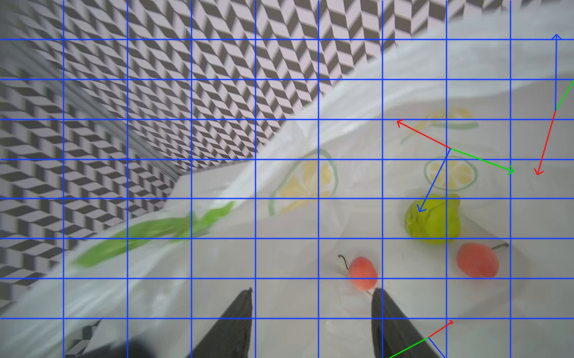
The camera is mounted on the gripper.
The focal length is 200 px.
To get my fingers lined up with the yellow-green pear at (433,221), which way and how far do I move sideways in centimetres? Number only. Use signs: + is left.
-17.2
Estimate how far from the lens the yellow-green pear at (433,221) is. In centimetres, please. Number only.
25.2
